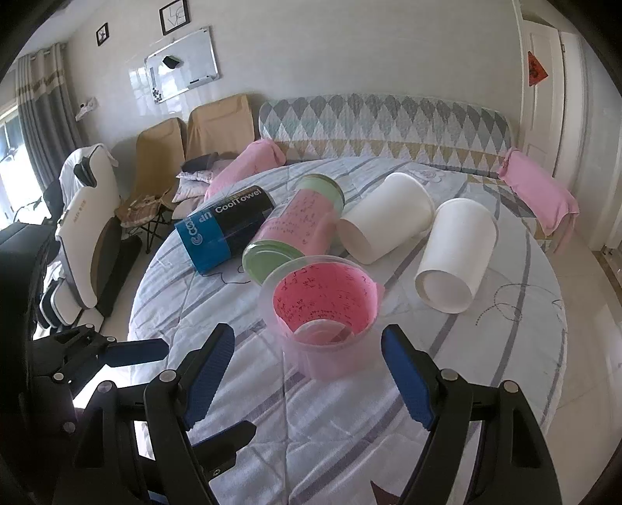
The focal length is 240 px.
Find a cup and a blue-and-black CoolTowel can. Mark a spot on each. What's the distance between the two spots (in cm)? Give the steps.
Cup: at (398, 209), depth: about 21.2 cm
Blue-and-black CoolTowel can: at (217, 234), depth: about 23.1 cm
Gap in the image plane: about 17.9 cm
Depth gap = 23.1 - 21.2 = 1.9 cm
Straight-line distance = sqrt(gap in the image plane^2 + depth gap^2) = sqrt(17.9^2 + 1.9^2) = 18.0 cm
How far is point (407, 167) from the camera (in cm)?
39.2
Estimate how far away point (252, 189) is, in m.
0.259
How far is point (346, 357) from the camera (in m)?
0.130
